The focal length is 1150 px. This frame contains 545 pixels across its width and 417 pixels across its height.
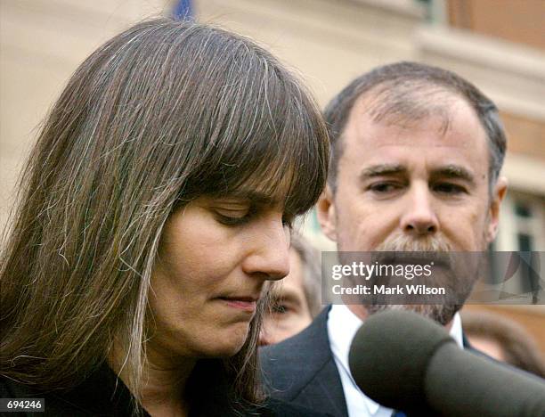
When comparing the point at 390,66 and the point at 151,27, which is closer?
the point at 151,27

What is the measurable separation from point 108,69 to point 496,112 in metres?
1.64

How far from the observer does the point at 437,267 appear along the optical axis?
3248 mm

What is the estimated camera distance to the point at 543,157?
616 inches

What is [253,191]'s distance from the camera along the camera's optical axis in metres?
2.39

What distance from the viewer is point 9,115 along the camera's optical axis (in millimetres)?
11289

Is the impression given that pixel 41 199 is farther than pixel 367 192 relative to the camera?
No

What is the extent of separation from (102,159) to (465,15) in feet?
46.2

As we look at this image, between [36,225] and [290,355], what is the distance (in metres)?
0.99

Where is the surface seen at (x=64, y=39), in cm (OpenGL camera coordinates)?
(-210, 171, -1167)

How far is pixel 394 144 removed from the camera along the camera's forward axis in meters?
3.43

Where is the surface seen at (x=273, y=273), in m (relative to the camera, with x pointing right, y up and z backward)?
(0.00, -0.13, -2.36)

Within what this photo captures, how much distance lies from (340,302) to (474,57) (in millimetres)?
12200

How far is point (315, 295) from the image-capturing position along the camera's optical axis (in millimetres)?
4738

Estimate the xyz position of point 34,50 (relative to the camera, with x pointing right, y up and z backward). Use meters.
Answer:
(-2.38, 1.58, -11.55)

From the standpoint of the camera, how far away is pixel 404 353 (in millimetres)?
1840

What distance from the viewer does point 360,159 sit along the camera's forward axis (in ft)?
11.5

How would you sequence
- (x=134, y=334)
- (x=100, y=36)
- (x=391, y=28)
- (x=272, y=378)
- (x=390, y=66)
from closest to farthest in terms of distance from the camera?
1. (x=134, y=334)
2. (x=272, y=378)
3. (x=390, y=66)
4. (x=100, y=36)
5. (x=391, y=28)

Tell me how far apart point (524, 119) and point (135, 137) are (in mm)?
13591

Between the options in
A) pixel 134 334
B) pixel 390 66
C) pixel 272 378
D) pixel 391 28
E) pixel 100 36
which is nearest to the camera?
pixel 134 334

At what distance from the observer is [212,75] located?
251cm

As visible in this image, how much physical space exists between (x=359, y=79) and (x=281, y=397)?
124 cm

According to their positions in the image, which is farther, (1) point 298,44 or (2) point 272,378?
(1) point 298,44
